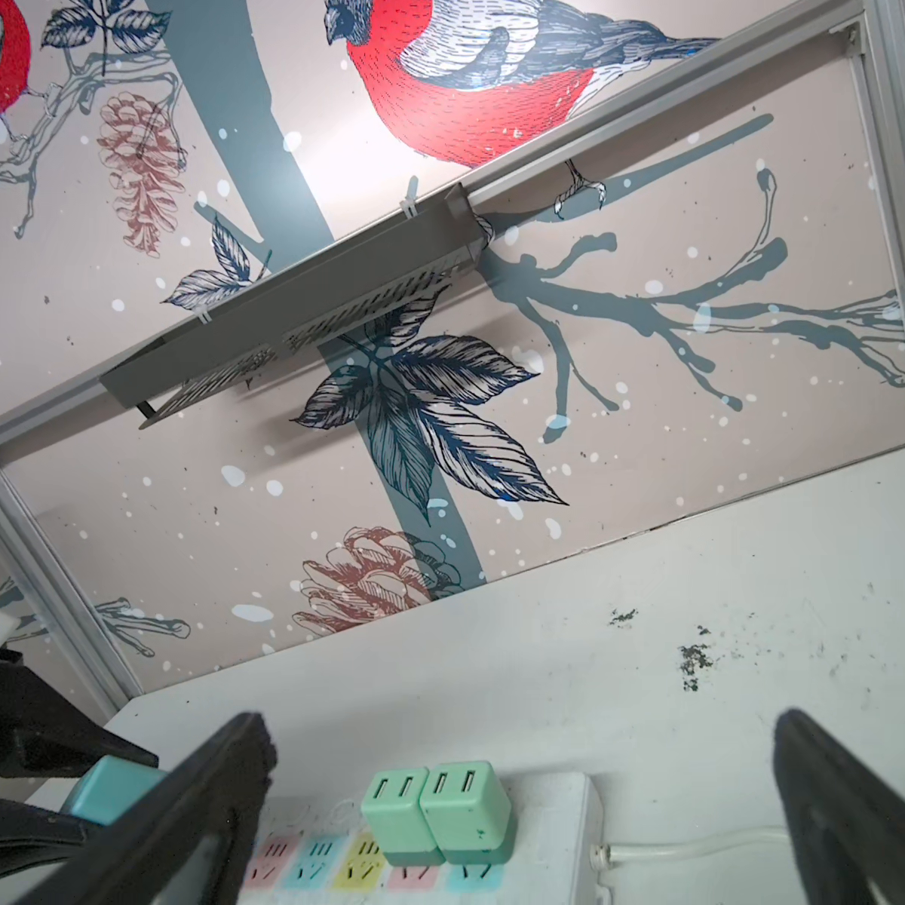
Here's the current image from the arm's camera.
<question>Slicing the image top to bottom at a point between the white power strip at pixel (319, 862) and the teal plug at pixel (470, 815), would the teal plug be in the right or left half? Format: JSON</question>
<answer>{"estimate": "right"}</answer>
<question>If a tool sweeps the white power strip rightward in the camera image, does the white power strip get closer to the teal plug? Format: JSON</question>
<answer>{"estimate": "yes"}</answer>
